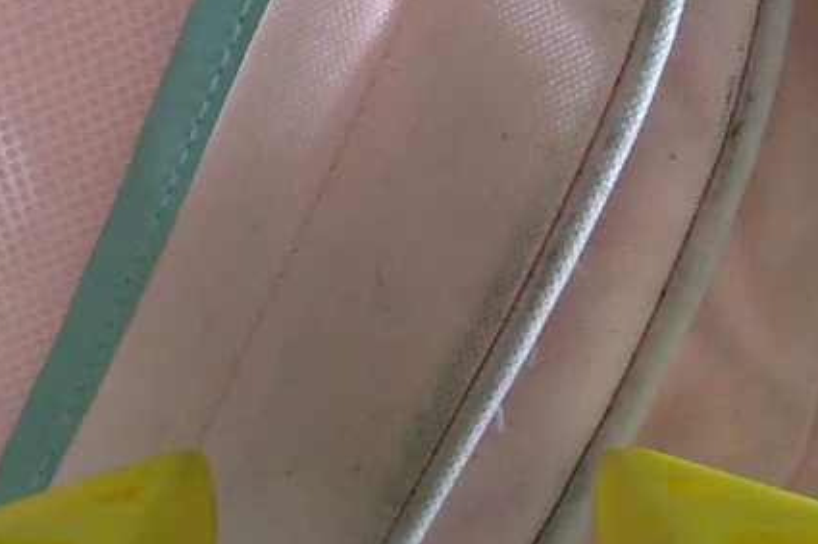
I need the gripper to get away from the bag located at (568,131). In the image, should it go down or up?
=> down
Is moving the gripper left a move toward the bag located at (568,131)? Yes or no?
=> no
